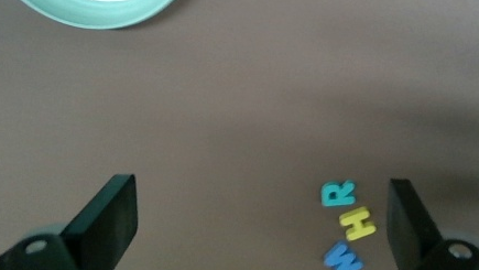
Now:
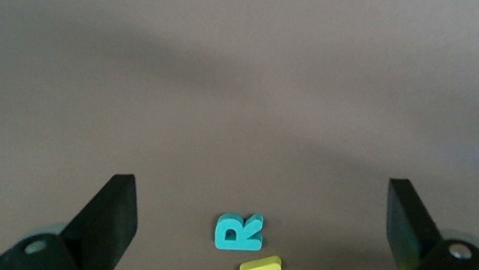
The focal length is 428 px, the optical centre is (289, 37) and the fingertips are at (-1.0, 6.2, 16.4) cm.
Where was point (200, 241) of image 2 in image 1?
[312, 202]
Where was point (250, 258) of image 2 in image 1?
[347, 210]
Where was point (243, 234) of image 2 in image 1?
[341, 194]
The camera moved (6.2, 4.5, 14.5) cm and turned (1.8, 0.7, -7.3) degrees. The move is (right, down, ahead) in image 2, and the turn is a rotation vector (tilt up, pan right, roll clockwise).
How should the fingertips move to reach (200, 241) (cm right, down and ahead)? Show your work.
Same point in image 1: (312, 202)
Lens distortion: small
With the camera's turn undone = (312, 202) rotated by (-1.8, -0.7, 7.3) degrees = (285, 219)
Disparity in x = 285 - 200 = 85 px
Pixels from centre = 285 - 289 = -4 px
Depth = (focal length * move right - pixels from centre * move ahead) / disparity = (428 * 6.2 - (-4) * 14.5) / 85 = (2653.6 - (-58)) / 85 = 2711.6 / 85 = 31.9 cm
Right of the camera = (x - centre x) * depth / focal length = (200 - 289) * 31.9 / 428 = -6.6 cm
Down from the camera = (y - centre y) * depth / focal length = (241 - 37) * 31.9 / 428 = 15.2 cm
Offset = (right, down, depth) - fingertips = (-6.6, 15.2, 31.9) - (-1.0, 6.2, 16.4) = (-5.6, 9.0, 15.5) cm
Between the fingers? no
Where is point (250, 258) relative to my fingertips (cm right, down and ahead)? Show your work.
Same point in image 1: (347, 210)
Lens distortion: small
With the camera's turn undone = (347, 210) rotated by (-1.8, -0.7, 7.3) degrees = (319, 231)
Disparity in x = 319 - 250 = 69 px
Pixels from centre = 319 - 289 = 30 px
Depth = (focal length * move right - pixels from centre * move ahead) / disparity = (428 * 6.2 - 30 * 14.5) / 69 = (2653.6 - 435) / 69 = 2218.6 / 69 = 32.2 cm
Right of the camera = (x - centre x) * depth / focal length = (250 - 289) * 32.2 / 428 = -2.9 cm
Down from the camera = (y - centre y) * depth / focal length = (258 - 37) * 32.2 / 428 = 16.6 cm
Offset = (right, down, depth) - fingertips = (-2.9, 16.6, 32.2) - (-1.0, 6.2, 16.4) = (-1.9, 10.4, 15.8) cm
Between the fingers? no
